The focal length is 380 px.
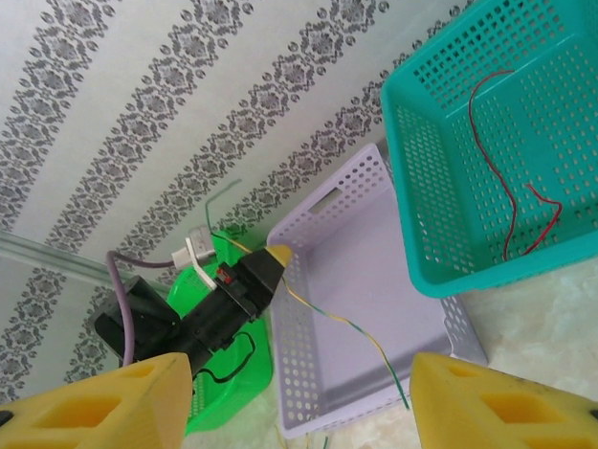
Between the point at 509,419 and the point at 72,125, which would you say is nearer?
the point at 509,419

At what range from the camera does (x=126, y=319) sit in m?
0.351

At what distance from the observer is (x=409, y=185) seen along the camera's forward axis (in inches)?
17.19

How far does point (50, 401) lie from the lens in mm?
68

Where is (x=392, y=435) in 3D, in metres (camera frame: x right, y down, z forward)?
(0.110, 0.247, 0.435)

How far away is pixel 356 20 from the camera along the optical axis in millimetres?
508

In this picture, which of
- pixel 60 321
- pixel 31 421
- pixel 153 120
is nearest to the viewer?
pixel 31 421

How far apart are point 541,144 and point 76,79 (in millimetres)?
638

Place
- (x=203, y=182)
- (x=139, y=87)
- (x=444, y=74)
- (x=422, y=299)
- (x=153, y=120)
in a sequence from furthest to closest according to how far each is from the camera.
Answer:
(x=203, y=182), (x=153, y=120), (x=139, y=87), (x=444, y=74), (x=422, y=299)

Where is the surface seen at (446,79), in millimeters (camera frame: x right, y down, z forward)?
(207, -203, 527)

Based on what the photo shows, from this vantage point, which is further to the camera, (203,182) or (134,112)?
(203,182)

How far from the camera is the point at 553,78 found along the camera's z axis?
0.457m

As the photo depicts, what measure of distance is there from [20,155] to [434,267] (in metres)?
0.708

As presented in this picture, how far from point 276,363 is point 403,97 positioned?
414 millimetres

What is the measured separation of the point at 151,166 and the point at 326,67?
0.362m

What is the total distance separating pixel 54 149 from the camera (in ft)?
2.144

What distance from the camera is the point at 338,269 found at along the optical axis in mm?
618

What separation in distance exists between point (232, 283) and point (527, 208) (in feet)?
1.111

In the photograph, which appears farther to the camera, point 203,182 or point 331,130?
point 203,182

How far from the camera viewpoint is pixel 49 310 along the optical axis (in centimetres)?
82.1

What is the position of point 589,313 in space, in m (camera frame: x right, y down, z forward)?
(0.266, 0.081, 0.339)

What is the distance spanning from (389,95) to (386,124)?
0.058 m

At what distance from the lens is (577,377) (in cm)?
32.7
